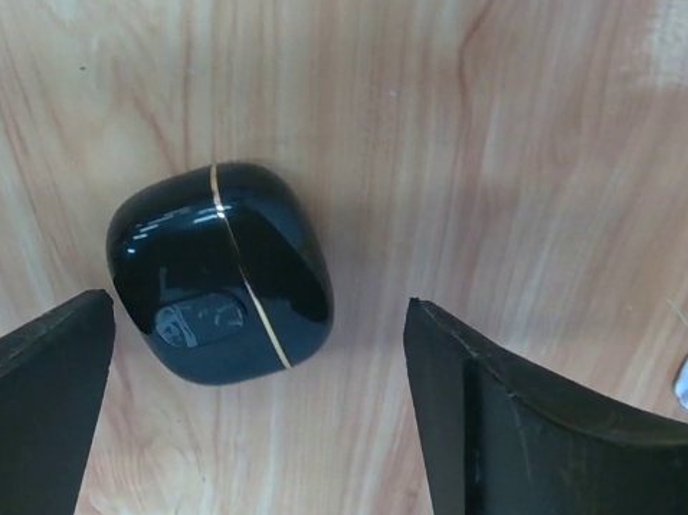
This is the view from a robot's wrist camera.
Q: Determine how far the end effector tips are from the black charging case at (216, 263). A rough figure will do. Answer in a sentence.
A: The distance from the fingertips to the black charging case is 3 centimetres.
